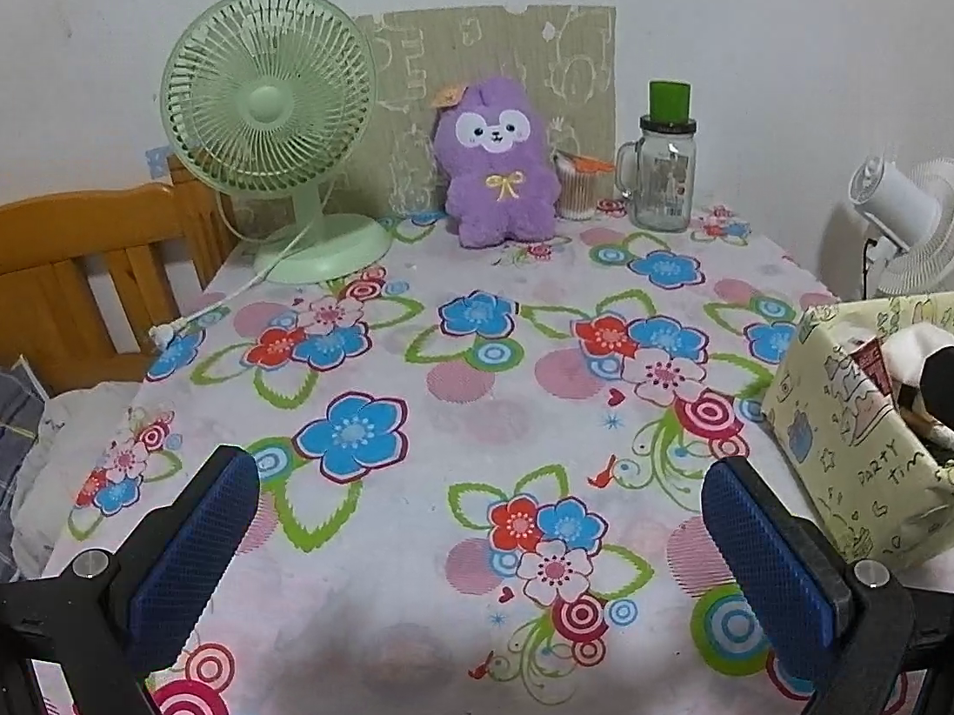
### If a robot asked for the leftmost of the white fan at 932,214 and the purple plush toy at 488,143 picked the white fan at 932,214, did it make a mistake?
Yes.

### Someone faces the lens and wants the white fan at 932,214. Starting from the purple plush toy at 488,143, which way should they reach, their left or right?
Left.

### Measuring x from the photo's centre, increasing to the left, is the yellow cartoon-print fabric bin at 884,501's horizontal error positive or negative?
Negative.

